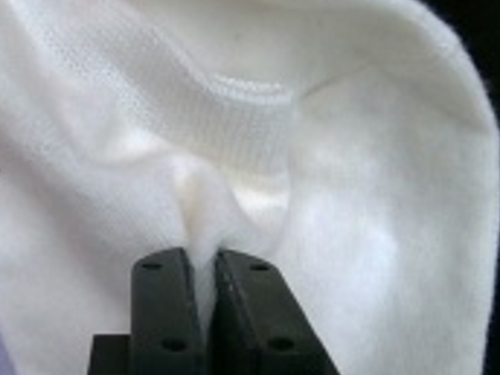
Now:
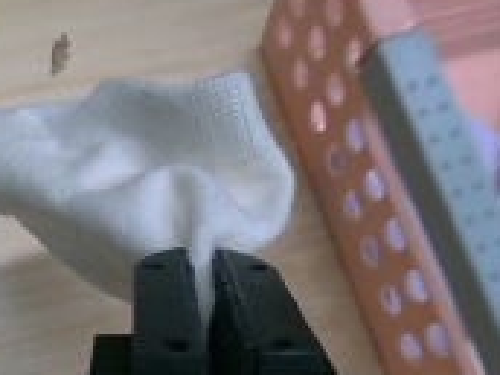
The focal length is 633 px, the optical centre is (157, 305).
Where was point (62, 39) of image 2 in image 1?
out of view
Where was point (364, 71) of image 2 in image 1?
out of view
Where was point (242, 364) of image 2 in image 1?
on the gripper
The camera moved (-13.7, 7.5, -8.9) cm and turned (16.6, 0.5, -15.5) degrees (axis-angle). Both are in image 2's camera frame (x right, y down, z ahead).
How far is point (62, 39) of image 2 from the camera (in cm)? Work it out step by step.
In image 1: out of view, so can't triangulate
Estimated depth ≈ 21.7 cm
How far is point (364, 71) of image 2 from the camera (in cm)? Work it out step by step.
In image 1: out of view, so can't triangulate
Estimated depth ≈ 13.6 cm
